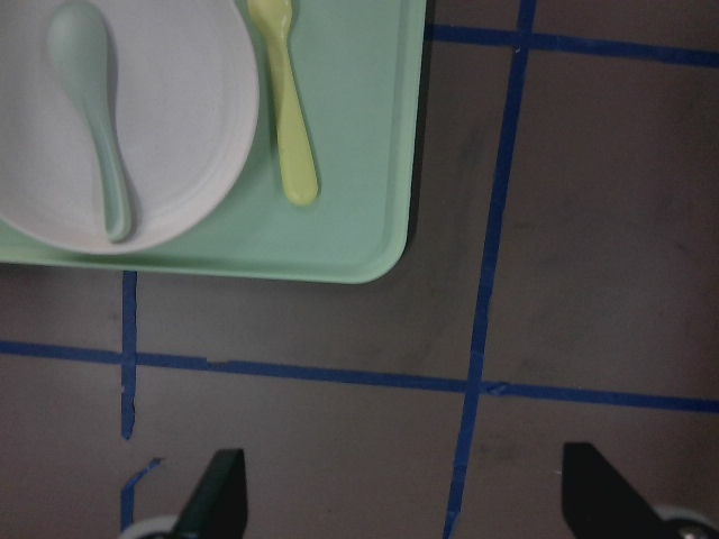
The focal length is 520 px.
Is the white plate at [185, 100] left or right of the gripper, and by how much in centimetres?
Left by 12.4 cm
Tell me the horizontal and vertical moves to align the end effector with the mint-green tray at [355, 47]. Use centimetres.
Left by 1.8 cm and up by 18.0 cm
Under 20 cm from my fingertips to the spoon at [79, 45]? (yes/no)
No
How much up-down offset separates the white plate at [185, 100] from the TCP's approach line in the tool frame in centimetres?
Up by 14.7 cm
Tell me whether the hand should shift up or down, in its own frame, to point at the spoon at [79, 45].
Up
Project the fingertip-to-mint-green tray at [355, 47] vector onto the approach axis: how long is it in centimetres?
18.6 cm
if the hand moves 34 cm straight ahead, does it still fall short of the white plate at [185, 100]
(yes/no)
No
